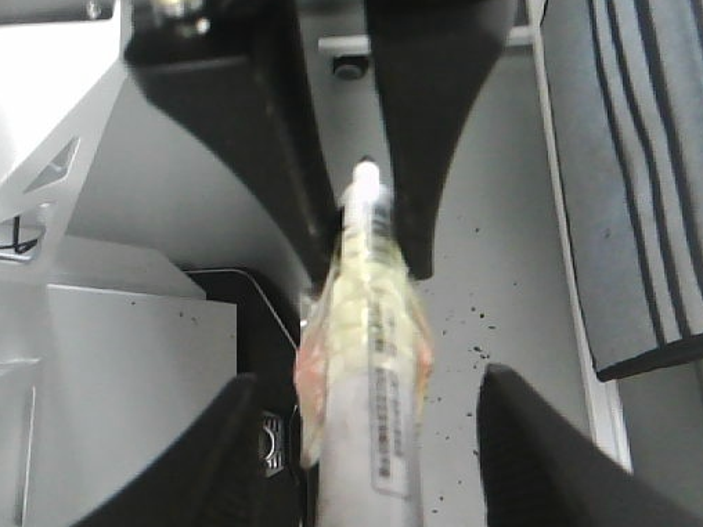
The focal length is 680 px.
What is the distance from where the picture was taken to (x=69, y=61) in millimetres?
426

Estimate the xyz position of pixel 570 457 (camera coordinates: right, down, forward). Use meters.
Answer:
(0.027, 0.024, 0.085)

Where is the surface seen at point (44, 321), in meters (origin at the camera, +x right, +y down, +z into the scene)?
(-0.252, 0.047, 0.574)

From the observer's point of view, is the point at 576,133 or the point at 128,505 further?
the point at 576,133

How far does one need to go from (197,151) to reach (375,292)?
1.12 meters

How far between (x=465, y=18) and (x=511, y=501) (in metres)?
0.07

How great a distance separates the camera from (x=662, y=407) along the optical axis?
1.03 m

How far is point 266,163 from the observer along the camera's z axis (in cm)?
12.0

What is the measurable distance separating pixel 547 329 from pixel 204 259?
572 millimetres

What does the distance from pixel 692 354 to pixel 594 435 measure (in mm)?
248

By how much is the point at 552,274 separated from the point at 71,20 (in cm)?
85.8

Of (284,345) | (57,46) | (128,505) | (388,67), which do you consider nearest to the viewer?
(128,505)

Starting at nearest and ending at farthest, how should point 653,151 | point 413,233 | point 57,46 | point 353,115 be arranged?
point 413,233 → point 57,46 → point 653,151 → point 353,115

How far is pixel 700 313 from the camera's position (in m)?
0.41

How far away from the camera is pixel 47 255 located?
1.837 ft

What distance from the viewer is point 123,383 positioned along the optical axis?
666 mm

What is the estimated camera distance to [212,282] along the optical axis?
3.260 feet

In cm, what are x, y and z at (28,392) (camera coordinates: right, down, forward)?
(-24.5, 9.7, 53.3)

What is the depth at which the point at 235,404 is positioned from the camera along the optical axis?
10.1 centimetres

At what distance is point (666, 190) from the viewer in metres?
0.44

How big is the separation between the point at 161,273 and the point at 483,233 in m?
0.52

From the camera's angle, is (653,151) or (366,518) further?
(653,151)

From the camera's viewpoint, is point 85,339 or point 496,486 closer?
point 496,486
